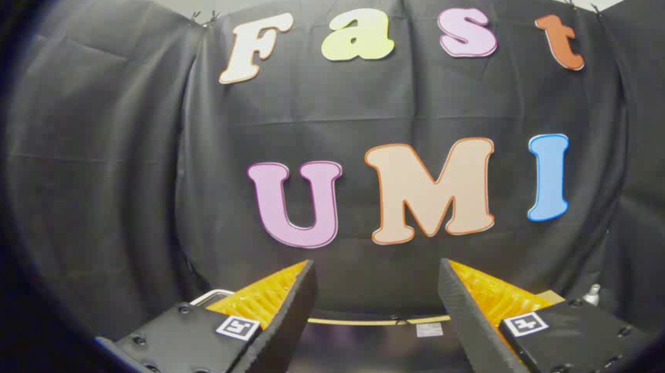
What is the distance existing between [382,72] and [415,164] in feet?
1.030

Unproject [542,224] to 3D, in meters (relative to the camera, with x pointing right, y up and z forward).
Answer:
(0.603, -0.150, 0.555)

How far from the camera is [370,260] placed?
2.229 feet

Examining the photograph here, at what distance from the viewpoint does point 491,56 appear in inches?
21.55

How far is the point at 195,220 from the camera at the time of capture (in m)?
0.820

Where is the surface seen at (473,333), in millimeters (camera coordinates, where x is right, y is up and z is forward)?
(50, -70, 73)

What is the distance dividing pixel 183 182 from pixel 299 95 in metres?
0.555

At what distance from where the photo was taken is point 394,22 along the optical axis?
0.606 metres

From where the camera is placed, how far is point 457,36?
571 millimetres

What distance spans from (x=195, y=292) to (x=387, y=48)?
4.102 ft

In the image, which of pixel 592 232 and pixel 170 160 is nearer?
pixel 592 232

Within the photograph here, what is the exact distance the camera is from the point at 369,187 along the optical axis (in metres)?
0.658

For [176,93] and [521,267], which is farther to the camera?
[176,93]

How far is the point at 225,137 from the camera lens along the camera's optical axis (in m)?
0.767

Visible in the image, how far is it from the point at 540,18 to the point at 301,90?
930mm

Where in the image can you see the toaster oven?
(377,357)

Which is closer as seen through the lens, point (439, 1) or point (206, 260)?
point (439, 1)

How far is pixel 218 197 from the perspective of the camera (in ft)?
2.576
